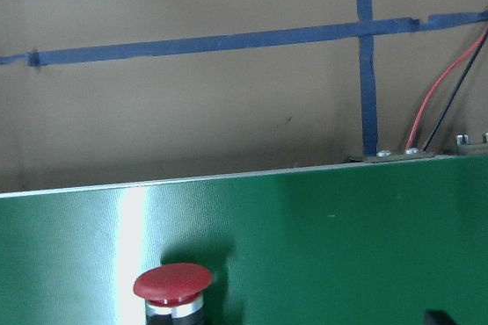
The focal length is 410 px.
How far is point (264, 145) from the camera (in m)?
0.29
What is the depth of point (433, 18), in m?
0.27
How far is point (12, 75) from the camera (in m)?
0.29
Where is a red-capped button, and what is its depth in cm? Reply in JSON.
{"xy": [177, 283], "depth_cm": 20.7}
